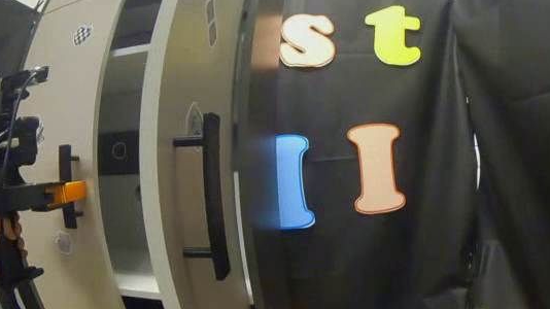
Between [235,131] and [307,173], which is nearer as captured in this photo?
[235,131]

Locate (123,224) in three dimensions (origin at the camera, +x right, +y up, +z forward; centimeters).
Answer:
(-42.7, -19.2, 81.8)

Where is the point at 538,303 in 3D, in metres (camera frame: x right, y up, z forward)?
(0.705, -0.488, 0.620)

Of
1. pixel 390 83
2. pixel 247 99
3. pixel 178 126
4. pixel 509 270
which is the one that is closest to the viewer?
pixel 178 126

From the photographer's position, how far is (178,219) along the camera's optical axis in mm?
259

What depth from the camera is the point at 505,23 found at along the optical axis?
74.9 centimetres

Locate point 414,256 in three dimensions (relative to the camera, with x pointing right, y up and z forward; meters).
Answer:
(0.459, -0.401, 1.001)

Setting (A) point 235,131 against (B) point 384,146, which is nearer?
(A) point 235,131

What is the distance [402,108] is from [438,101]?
13.8 cm

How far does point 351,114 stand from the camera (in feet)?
3.550

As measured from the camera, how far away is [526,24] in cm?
65.0

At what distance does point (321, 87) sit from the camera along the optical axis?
1110 mm

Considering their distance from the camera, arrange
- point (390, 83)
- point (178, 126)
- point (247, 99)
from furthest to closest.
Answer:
point (390, 83), point (247, 99), point (178, 126)

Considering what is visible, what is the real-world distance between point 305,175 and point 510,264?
0.735 m

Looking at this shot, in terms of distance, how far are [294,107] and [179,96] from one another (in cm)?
85.2

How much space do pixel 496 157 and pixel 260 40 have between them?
784mm

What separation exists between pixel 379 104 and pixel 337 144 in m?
0.217

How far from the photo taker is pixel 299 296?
3.293 feet

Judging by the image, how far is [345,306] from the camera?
991 mm

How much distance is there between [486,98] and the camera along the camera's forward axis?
873 millimetres

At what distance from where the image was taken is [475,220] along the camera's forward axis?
92.0cm

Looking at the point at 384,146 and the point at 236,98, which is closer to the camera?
the point at 236,98

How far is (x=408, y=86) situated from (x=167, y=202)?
3.414 ft
